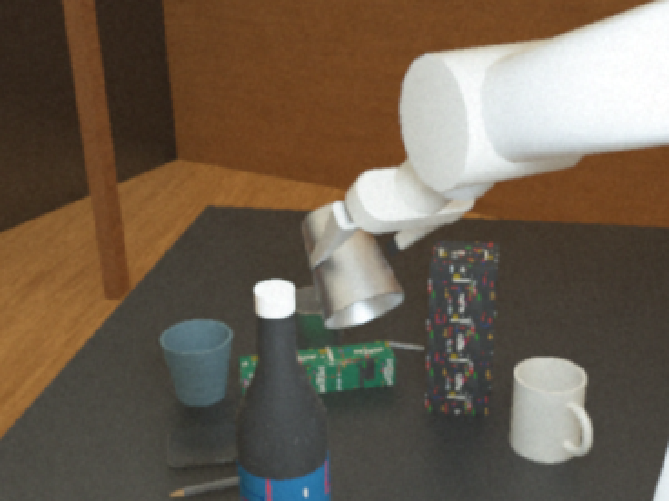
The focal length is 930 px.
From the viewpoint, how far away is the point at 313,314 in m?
1.150

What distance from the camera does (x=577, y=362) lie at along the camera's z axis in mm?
1187

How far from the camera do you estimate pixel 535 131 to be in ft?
2.068

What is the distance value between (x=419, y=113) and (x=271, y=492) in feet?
1.074

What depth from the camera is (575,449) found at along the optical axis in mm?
966

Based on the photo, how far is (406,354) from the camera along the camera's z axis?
121.5 cm

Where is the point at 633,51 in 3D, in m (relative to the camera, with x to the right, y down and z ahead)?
(0.163, -0.108, 0.510)

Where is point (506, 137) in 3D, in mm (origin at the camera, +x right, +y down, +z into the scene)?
(124, -81, 671)

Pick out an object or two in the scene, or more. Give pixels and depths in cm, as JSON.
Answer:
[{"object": "cup", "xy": [199, 369], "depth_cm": 108.2}, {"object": "box", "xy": [460, 327], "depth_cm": 103.8}, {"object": "mug", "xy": [549, 414], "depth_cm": 96.9}]

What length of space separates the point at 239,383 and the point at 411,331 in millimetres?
260

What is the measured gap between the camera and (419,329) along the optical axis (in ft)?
4.195

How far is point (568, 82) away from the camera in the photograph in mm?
574

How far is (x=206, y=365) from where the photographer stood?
1082mm
